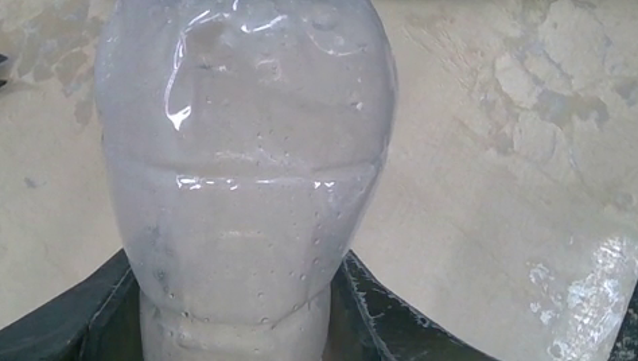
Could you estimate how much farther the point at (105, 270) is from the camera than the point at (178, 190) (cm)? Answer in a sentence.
The distance from the camera to the point at (105, 270) exceeds that to the point at (178, 190) by 2.1 cm.
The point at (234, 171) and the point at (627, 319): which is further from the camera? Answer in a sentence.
Measured from the camera, the farther of the point at (234, 171) and the point at (627, 319) is the point at (627, 319).
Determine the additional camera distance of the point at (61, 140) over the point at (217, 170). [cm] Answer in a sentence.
The distance from the camera to the point at (61, 140) exceeds that to the point at (217, 170) by 30.4 cm.
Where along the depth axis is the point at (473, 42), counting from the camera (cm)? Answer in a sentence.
Along the camera's viewing axis, the point at (473, 42) is 42.6 cm out.
